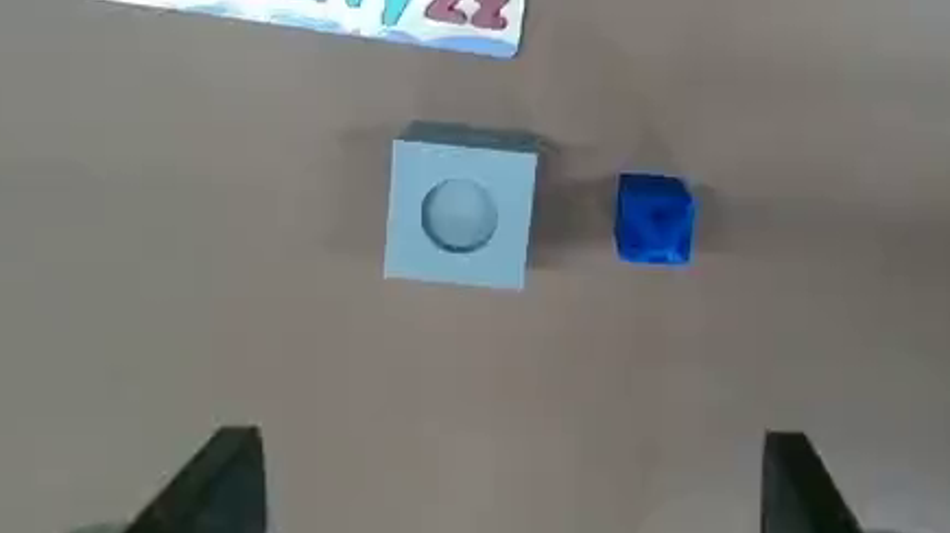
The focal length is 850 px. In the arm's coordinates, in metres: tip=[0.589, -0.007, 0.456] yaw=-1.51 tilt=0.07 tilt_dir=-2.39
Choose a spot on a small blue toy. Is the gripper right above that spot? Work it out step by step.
Small blue toy: pixel (658, 206)
Spot straight below the gripper: (533, 126)
Error right in the image ≈ 0.080 m
Error up in the image ≈ -0.044 m
Image right, in the arm's axes = (cos(yaw), sin(yaw)) = (cos(-1.51), sin(-1.51)) = (0.061, -0.998)
Image up, in the arm's axes = (-sin(yaw), cos(yaw)) = (0.998, 0.061)
Move = error right · image right + error up · image up = 0.080 · (0.061, -0.998) + (-0.044) · (0.998, 0.061) = (-0.039, -0.083) m
Goal = tip + move = (0.589, -0.007) + (-0.039, -0.083) = (0.550, -0.090) m
Length of the move = √((-0.039)² + (-0.083)²) = 0.092 m
Lined up (within 0.02 m)? 0.092 ≥ 0.02, so no
